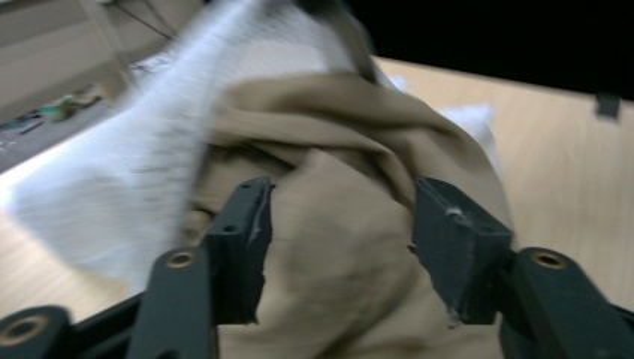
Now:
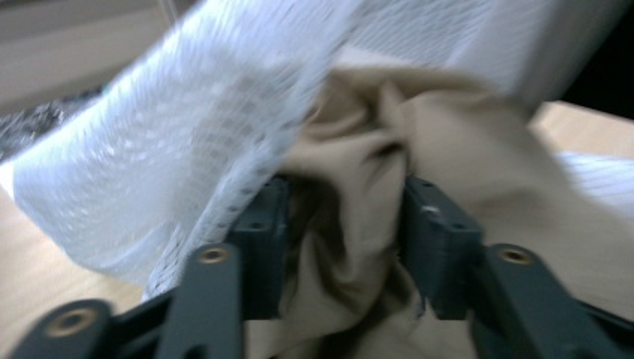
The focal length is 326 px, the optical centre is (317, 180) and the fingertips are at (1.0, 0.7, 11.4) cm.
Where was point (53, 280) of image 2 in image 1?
[38, 277]
